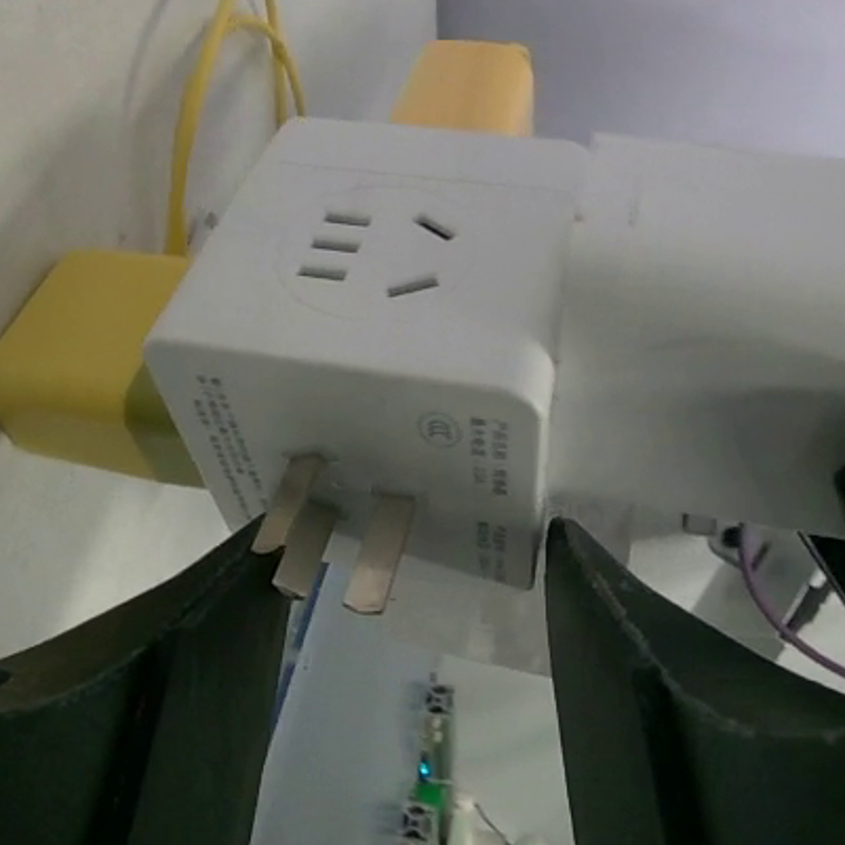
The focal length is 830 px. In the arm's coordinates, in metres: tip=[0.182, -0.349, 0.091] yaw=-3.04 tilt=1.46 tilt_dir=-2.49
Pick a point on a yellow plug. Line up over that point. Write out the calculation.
Yellow plug: at (64, 384)
Spot straight below the gripper: (419, 531)
Offset right in the picture ≈ -0.004 m
Offset up in the picture ≈ 0.024 m
Picture right, in the arm's axes = (cos(yaw), sin(yaw)) = (cos(-3.04), sin(-3.04)) = (-0.995, -0.101)
Picture up, in the arm's axes = (-sin(yaw), cos(yaw)) = (0.101, -0.995)
Move = offset right · picture right + offset up · picture up = -0.004 · (-0.995, -0.101) + 0.024 · (0.101, -0.995) = (0.006, -0.023) m
Goal = tip + move = (0.182, -0.349) + (0.006, -0.023) = (0.188, -0.372) m
Length of the move = √(0.006² + (-0.023)²) = 0.024 m
Lined up to begin with (within 0.02 m)? 0.024 ≥ 0.02, so no
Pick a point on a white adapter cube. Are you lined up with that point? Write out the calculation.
White adapter cube: at (359, 321)
Spot straight below the gripper: (419, 531)
Offset right in the picture ≈ -0.024 m
Offset up in the picture ≈ 0.043 m
Picture right, in the arm's axes = (cos(yaw), sin(yaw)) = (cos(-3.04), sin(-3.04)) = (-0.995, -0.101)
Picture up, in the arm's axes = (-sin(yaw), cos(yaw)) = (0.101, -0.995)
Move = offset right · picture right + offset up · picture up = -0.024 · (-0.995, -0.101) + 0.043 · (0.101, -0.995) = (0.028, -0.040) m
Goal = tip + move = (0.182, -0.349) + (0.028, -0.040) = (0.210, -0.389) m
Length of the move = √(0.028² + (-0.040)²) = 0.049 m
Lined up (within 0.02 m)? 0.049 ≥ 0.02, so no
